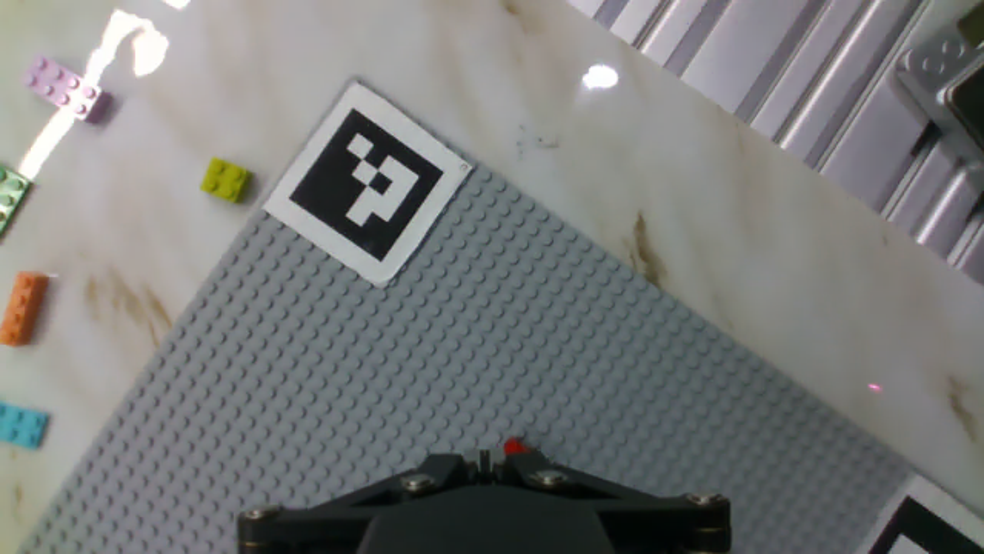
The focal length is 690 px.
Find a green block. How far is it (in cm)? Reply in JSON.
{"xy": [226, 177], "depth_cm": 30.4}
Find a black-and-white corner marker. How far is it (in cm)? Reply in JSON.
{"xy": [374, 176], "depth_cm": 31.4}
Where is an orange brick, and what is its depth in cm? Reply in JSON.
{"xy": [33, 282], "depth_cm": 30.1}
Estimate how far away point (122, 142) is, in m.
0.310
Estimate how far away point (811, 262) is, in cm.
32.6
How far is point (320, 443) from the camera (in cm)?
31.1
